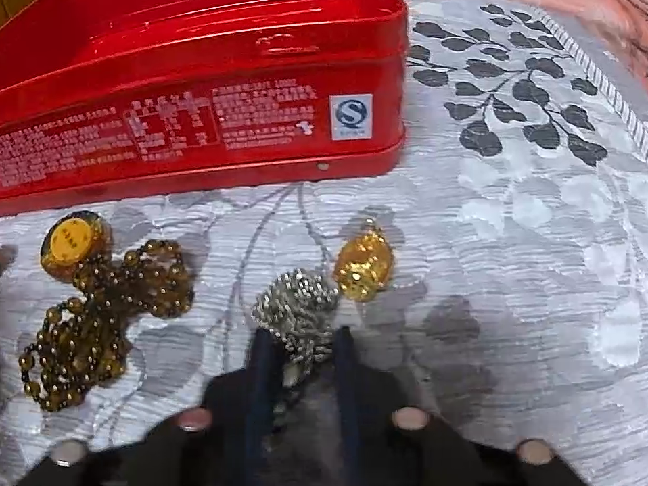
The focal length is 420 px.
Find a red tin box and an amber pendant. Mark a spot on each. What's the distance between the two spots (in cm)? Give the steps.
Red tin box: at (237, 58), depth ≈ 12.4 cm
Amber pendant: at (365, 263), depth ≈ 13.6 cm
Gap in the image plane ≈ 7.8 cm
Depth gap = 13.6 - 12.4 = 1.2 cm
Distance = √(gap in the image plane² + depth gap²) = √(7.8² + 1.2²) = 7.9 cm
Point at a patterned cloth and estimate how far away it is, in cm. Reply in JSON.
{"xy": [575, 297], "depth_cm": 12.3}
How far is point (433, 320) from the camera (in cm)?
12.6
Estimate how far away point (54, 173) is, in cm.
15.8
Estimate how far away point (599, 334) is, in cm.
11.3
